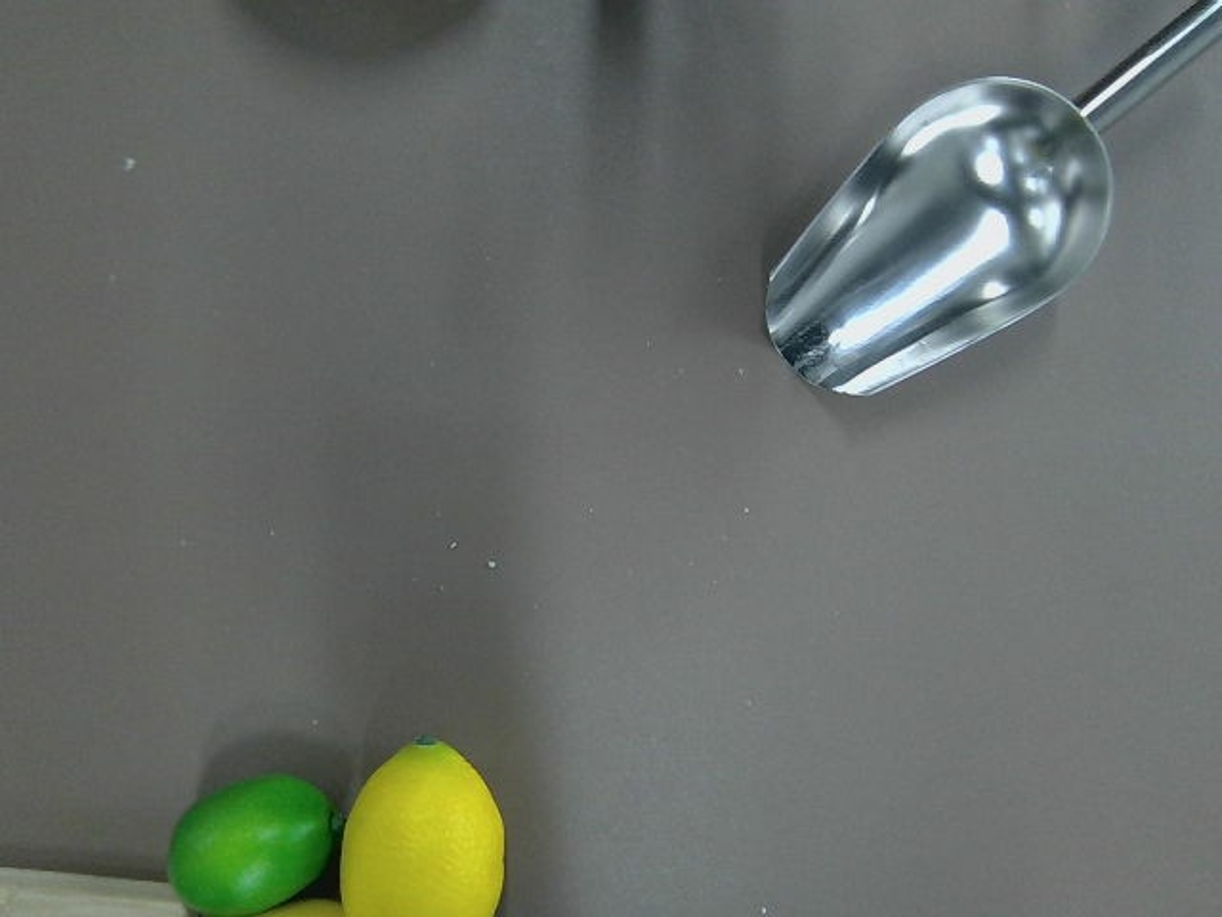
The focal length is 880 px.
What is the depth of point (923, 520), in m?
0.40
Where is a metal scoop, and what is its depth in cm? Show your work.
Pixel: (969, 218)
Edge pixels: (950, 88), (1063, 290)
Span in pixels = sqrt((1063 - 950)^2 + (290 - 88)^2) = 231 px
Actual span: about 9.8 cm
Distance = focal length * actual span / span in pixels = 880 * 9.8 / 231 = 37.3 cm
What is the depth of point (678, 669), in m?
0.40
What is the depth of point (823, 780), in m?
0.40
